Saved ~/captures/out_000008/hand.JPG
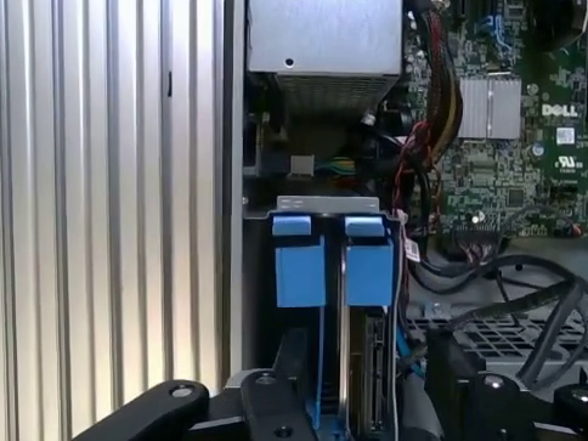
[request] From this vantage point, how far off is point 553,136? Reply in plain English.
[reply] Maybe 0.331 metres.
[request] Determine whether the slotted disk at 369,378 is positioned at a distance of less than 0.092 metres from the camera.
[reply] No
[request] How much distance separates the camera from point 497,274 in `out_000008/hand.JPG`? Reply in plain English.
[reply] Roughly 0.332 metres.
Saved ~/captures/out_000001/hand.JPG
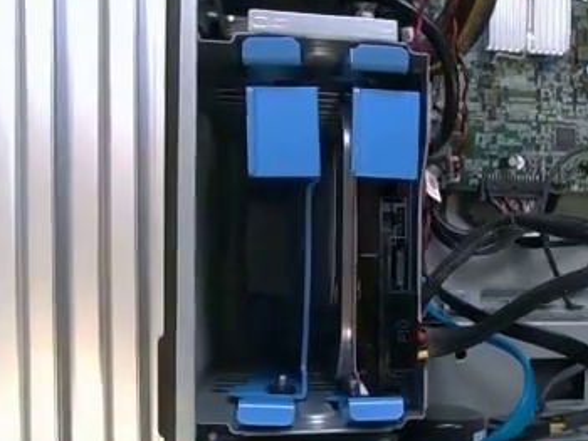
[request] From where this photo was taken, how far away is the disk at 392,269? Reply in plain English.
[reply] It's roughly 0.201 metres from the lens.
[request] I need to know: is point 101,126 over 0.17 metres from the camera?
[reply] Yes
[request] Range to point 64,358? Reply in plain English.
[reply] It's about 0.351 metres away.
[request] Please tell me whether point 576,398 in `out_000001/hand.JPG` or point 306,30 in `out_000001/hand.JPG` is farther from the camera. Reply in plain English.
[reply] Farther: point 576,398 in `out_000001/hand.JPG`
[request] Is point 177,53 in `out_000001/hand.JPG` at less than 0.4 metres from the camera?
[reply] Yes
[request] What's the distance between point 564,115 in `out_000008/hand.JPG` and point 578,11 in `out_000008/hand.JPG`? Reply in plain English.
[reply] Best guess: 0.089 metres.
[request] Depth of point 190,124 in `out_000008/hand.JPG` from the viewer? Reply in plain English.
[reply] Roughly 0.372 metres.
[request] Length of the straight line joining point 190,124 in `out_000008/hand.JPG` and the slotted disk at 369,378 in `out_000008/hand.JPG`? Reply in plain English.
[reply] Roughly 0.239 metres.
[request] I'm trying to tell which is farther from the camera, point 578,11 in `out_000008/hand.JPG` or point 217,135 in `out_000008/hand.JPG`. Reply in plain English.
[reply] Point 217,135 in `out_000008/hand.JPG` is more distant.
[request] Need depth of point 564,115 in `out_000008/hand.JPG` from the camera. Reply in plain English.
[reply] The camera is 0.329 metres from point 564,115 in `out_000008/hand.JPG`.
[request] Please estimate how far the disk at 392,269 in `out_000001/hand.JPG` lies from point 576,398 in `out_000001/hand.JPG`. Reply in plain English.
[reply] I get 0.113 metres.
